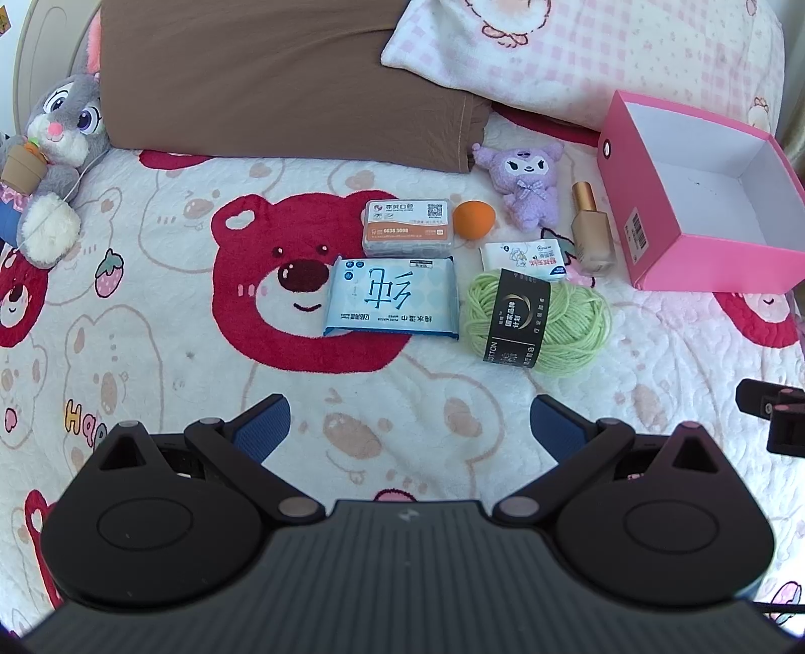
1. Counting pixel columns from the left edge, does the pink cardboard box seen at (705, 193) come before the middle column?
no
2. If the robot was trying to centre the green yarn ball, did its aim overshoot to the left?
yes
